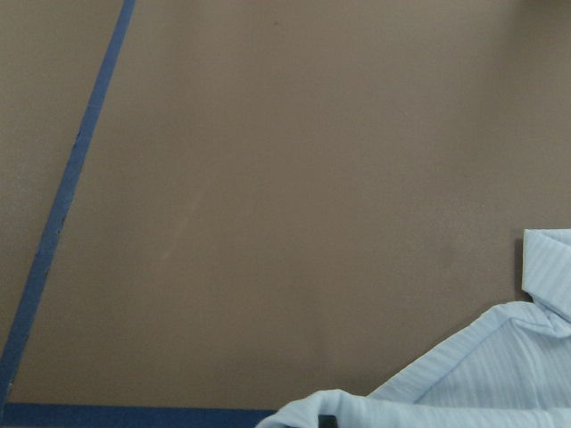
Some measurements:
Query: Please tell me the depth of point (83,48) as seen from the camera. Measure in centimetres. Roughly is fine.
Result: 31
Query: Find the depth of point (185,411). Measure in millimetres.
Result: 193
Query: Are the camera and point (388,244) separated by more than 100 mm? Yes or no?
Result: yes
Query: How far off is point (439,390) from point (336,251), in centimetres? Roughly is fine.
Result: 9
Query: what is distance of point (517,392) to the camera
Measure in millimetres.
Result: 198
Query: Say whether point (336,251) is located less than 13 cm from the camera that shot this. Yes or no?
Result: no
